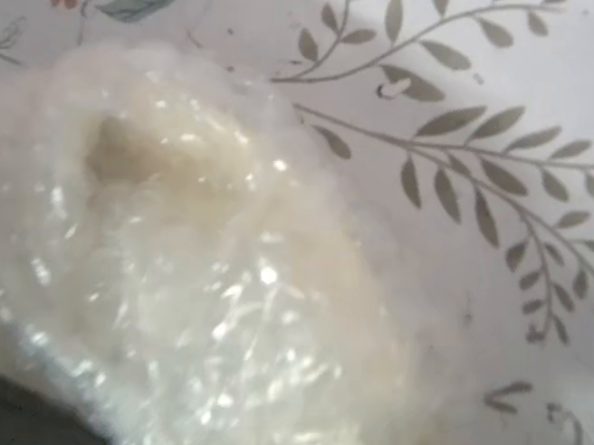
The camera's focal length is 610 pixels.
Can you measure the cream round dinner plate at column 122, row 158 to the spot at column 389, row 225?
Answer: 5.3 cm
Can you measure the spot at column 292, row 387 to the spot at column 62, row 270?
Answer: 4.7 cm
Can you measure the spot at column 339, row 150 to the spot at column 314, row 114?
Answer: 0.9 cm
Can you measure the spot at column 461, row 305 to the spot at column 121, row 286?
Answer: 6.2 cm
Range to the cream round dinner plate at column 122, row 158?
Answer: 11.7 cm
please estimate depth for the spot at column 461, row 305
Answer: 11.3 cm
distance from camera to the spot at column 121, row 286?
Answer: 11.5 cm
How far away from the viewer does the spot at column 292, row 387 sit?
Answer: 10.9 cm
